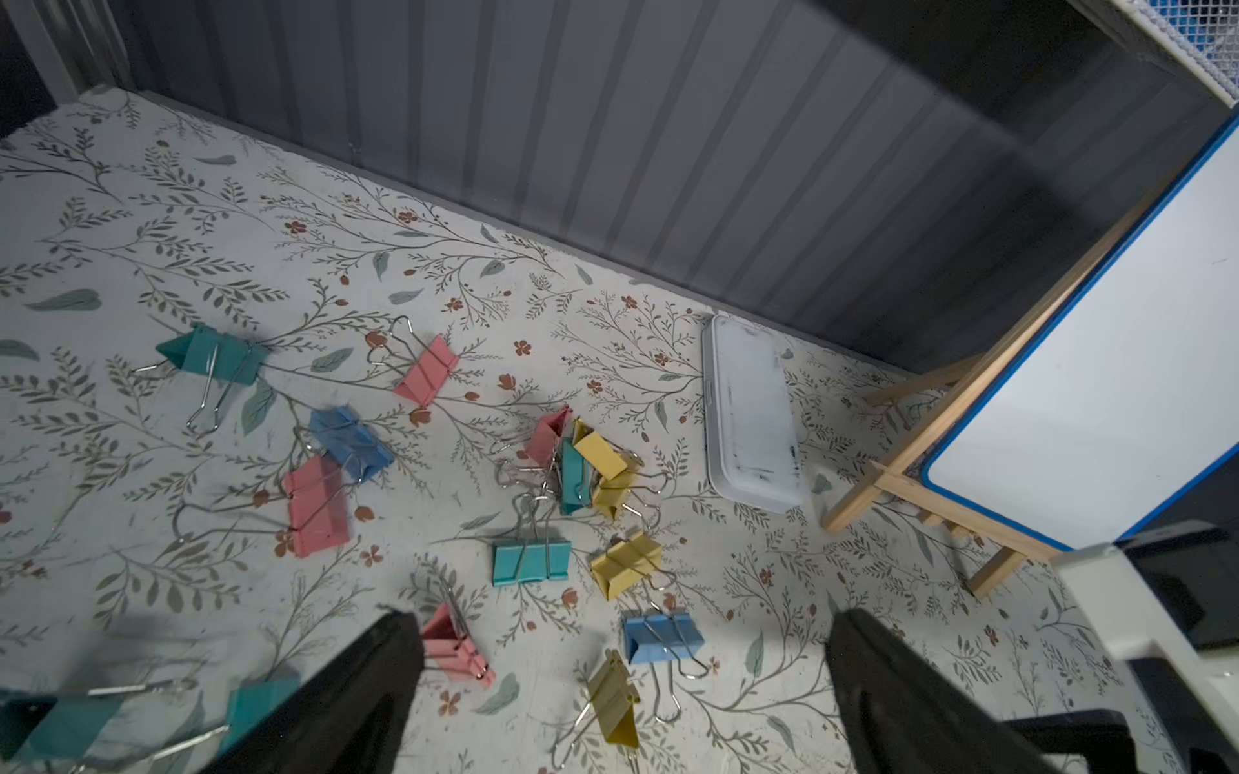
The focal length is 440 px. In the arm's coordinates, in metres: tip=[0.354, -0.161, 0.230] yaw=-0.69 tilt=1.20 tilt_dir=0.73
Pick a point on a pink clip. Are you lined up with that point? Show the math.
Pink clip: at (312, 485)
Spot straight below the gripper: (480, 721)
Gap right in the picture ≈ -0.124 m
Gap up in the picture ≈ 0.103 m
Picture right, in the arm's axes = (cos(yaw), sin(yaw)) = (cos(-0.69), sin(-0.69)) = (0.771, -0.637)
Picture up, in the arm's axes = (-sin(yaw), cos(yaw)) = (0.637, 0.771)
Move = gap right * picture right + gap up * picture up = -0.124 * (0.771, -0.637) + 0.103 * (0.637, 0.771) = (-0.030, 0.158) m
Goal = tip + move = (0.354, -0.161) + (-0.030, 0.158) = (0.324, -0.003) m
Distance to move = sqrt((-0.030)^2 + 0.158^2) = 0.161 m
Lined up (within 0.02 m)? 0.161 >= 0.02, so no
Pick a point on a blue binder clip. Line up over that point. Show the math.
Blue binder clip: at (526, 562)
Spot straight below the gripper: (480, 721)
Gap right in the picture ≈ 0.013 m
Gap up in the picture ≈ 0.080 m
Picture right, in the arm's axes = (cos(yaw), sin(yaw)) = (cos(-0.69), sin(-0.69)) = (0.771, -0.637)
Picture up, in the arm's axes = (-sin(yaw), cos(yaw)) = (0.637, 0.771)
Move = gap right * picture right + gap up * picture up = 0.013 * (0.771, -0.637) + 0.080 * (0.637, 0.771) = (0.061, 0.053) m
Goal = tip + move = (0.354, -0.161) + (0.061, 0.053) = (0.415, -0.108) m
Distance to move = sqrt(0.061^2 + 0.053^2) = 0.081 m
Already lined up (within 0.02 m)? 0.081 >= 0.02, so no
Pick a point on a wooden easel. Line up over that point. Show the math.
Wooden easel: at (974, 372)
Spot straight below the gripper: (480, 721)
Gap right in the picture ≈ 0.321 m
Gap up in the picture ≈ 0.209 m
Picture right, in the arm's axes = (cos(yaw), sin(yaw)) = (cos(-0.69), sin(-0.69)) = (0.771, -0.637)
Picture up, in the arm's axes = (-sin(yaw), cos(yaw)) = (0.637, 0.771)
Move = gap right * picture right + gap up * picture up = 0.321 * (0.771, -0.637) + 0.209 * (0.637, 0.771) = (0.381, -0.043) m
Goal = tip + move = (0.354, -0.161) + (0.381, -0.043) = (0.735, -0.204) m
Distance to move = sqrt(0.381^2 + (-0.043)^2) = 0.383 m
Already lined up (within 0.02 m)? 0.383 >= 0.02, so no
